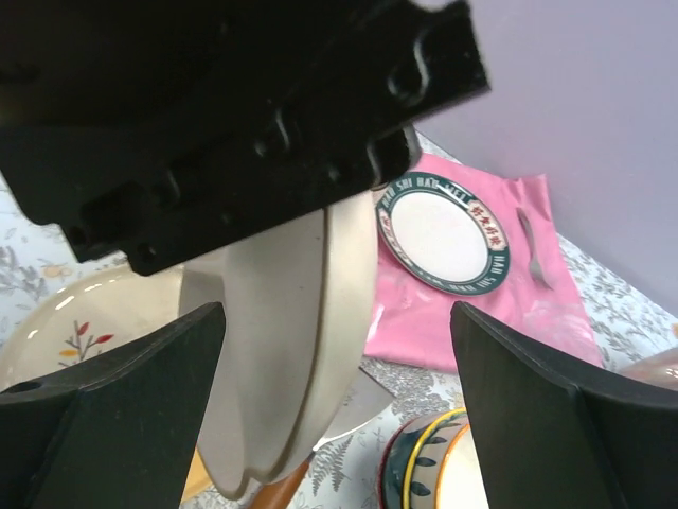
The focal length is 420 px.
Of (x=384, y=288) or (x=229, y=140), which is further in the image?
(x=384, y=288)

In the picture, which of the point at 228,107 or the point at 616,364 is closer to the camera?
the point at 228,107

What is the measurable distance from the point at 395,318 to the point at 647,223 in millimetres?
454

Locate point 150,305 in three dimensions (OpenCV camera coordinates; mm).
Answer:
(-175, 43, 384)

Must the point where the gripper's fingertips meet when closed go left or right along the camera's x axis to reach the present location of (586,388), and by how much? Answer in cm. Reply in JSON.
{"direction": "right", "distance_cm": 4.5}

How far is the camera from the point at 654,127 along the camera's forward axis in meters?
0.547

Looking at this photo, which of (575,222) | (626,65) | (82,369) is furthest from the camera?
(575,222)

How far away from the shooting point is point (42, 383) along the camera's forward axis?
0.078 metres

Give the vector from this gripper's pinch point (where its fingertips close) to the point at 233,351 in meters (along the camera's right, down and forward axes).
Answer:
(-0.054, 0.029, 0.069)

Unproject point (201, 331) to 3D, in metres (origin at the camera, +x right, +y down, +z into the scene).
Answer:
(-0.042, 0.022, 0.127)

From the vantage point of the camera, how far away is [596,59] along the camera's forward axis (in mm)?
536

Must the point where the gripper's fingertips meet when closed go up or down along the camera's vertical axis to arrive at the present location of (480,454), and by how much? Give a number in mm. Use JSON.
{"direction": "down", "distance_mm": 37}

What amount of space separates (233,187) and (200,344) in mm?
75

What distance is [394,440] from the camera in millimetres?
333

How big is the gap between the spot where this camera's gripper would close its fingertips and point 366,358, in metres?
0.295

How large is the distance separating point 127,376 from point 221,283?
162 millimetres

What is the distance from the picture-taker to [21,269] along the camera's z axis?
1.194ft

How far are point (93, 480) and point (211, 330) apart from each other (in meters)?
0.065

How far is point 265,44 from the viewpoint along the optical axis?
53 millimetres

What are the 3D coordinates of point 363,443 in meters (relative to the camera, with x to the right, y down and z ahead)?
(0.023, 0.170, 0.383)

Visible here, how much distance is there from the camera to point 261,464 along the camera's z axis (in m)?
0.151

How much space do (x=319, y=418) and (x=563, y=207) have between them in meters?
0.665

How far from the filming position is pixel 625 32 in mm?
505

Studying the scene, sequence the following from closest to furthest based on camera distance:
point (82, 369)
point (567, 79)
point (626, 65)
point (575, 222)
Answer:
point (82, 369) < point (626, 65) < point (567, 79) < point (575, 222)

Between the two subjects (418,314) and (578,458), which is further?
(418,314)

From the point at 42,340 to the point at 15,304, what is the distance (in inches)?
1.70

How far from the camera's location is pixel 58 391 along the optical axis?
0.070 meters
